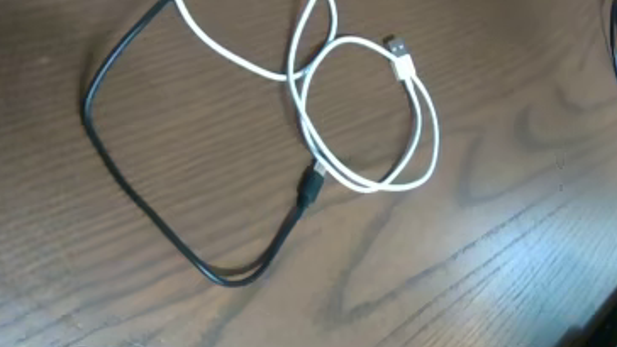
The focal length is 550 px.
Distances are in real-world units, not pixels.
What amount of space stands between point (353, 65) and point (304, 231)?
0.110 metres

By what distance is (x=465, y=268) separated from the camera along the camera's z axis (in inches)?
15.17

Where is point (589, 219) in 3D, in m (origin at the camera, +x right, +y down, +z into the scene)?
(0.256, 0.042, 0.503)

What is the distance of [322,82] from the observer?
1.069 ft

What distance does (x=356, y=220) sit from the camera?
12.93 inches

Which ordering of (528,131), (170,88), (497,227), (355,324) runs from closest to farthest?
1. (170,88)
2. (355,324)
3. (497,227)
4. (528,131)

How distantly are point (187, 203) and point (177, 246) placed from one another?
0.021m

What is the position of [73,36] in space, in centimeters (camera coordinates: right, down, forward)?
(-10.2, -6.0, 23.9)

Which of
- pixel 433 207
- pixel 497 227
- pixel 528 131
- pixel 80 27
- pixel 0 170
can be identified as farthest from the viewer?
pixel 528 131

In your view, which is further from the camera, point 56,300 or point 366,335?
point 366,335

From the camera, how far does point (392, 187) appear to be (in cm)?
34.9

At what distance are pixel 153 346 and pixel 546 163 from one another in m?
0.363

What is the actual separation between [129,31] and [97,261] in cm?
10.6

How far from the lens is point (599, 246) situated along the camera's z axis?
50.9 centimetres

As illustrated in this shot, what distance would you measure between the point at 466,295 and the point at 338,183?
136 millimetres

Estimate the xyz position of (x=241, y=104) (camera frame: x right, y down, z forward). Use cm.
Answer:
(-3.5, -3.6, 28.8)

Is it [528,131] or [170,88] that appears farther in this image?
[528,131]

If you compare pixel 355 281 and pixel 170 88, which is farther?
pixel 355 281

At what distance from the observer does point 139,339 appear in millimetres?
240

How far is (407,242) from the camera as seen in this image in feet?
1.159

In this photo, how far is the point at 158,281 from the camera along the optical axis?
9.81 inches

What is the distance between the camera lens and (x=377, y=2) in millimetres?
362

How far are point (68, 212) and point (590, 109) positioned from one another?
1.589 feet
